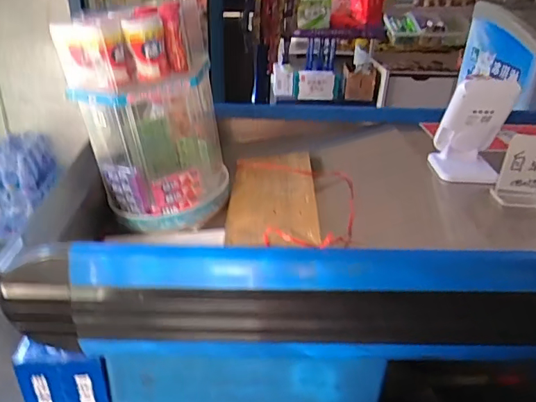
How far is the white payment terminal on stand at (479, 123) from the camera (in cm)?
76.2
